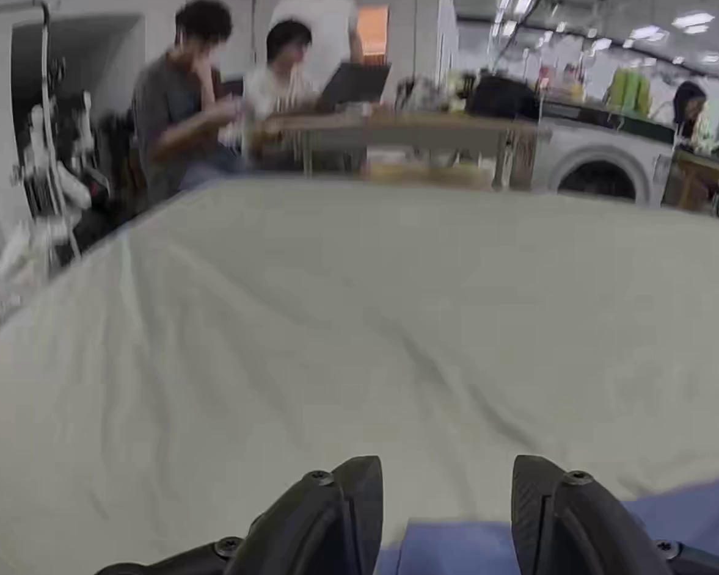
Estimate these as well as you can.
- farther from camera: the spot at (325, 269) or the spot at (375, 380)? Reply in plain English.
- That's the spot at (325, 269).
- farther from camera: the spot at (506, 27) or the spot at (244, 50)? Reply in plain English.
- That's the spot at (506, 27).
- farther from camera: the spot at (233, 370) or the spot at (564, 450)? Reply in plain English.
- That's the spot at (233, 370).
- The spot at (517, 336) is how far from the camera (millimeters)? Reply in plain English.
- Roughly 339 mm.
